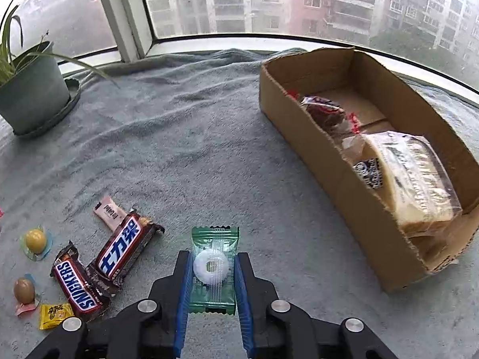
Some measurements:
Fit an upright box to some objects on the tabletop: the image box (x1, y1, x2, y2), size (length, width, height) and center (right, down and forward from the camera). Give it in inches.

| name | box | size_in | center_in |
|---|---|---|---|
| brown packaged egg | [14, 277, 35, 304] | [1.0, 0.9, 0.6] | [-8.1, 4.2, 6.0] |

